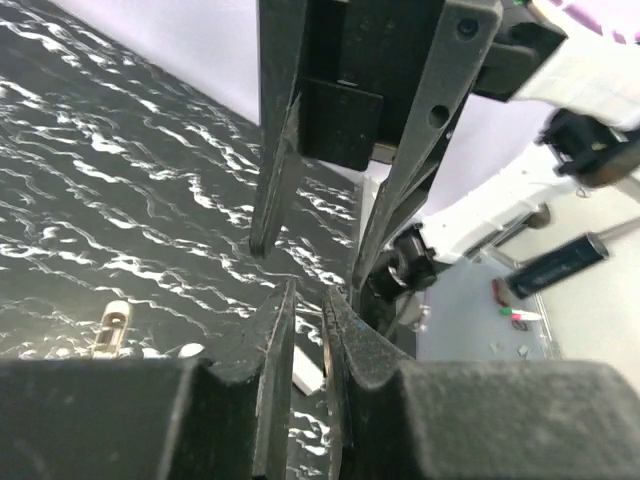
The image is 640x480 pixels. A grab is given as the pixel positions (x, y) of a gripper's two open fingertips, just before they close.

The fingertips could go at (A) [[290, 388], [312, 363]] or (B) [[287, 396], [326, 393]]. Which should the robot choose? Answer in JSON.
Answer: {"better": "A", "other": "slips"}

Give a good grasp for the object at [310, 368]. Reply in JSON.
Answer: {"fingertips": [[290, 393], [316, 362]]}

